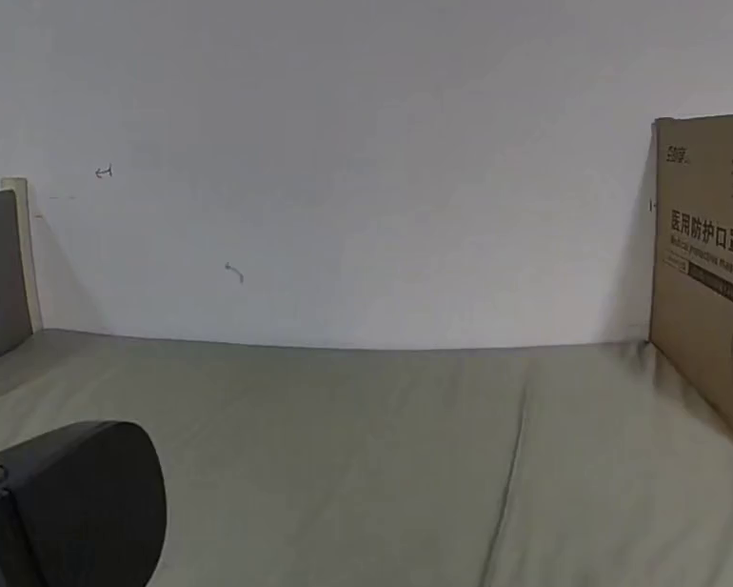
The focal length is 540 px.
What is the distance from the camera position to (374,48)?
103.4cm

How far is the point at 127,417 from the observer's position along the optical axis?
880 millimetres

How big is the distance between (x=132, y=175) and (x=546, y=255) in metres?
0.951

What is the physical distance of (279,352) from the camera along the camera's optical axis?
1192 millimetres

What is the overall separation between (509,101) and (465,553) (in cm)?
84.9

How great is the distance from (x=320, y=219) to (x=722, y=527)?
921mm

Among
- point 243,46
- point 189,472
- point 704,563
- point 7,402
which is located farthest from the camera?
point 243,46

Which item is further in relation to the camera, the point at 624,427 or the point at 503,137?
the point at 503,137

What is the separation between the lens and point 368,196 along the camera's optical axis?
1.120 metres

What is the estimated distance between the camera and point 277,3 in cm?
103.3

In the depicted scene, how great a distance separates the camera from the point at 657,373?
94.7 centimetres

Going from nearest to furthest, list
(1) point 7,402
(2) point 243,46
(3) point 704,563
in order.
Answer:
1. (3) point 704,563
2. (1) point 7,402
3. (2) point 243,46

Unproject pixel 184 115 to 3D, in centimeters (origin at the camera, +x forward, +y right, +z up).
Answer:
(112.4, -41.6, 37.4)

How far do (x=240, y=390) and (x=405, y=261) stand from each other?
429 mm

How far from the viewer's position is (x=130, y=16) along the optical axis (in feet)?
3.540

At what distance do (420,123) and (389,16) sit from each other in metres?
0.235

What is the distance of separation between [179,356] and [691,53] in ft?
4.282

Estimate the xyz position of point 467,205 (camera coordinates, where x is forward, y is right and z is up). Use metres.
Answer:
(1.098, 0.210, 0.181)

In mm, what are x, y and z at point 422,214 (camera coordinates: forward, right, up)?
(1116, 115, 163)

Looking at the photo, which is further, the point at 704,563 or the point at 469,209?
the point at 469,209

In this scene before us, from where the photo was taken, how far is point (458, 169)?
1081 mm

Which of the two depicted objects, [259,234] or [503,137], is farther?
[259,234]

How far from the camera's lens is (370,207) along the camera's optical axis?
1.125 metres
